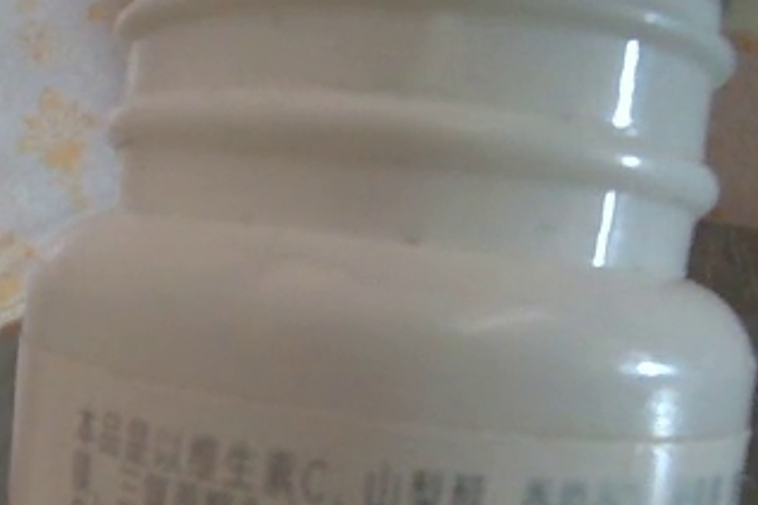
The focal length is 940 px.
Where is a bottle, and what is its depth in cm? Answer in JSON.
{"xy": [382, 437], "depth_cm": 4.8}
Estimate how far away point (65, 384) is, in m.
0.056
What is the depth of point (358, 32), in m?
0.052
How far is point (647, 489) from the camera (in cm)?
5.1
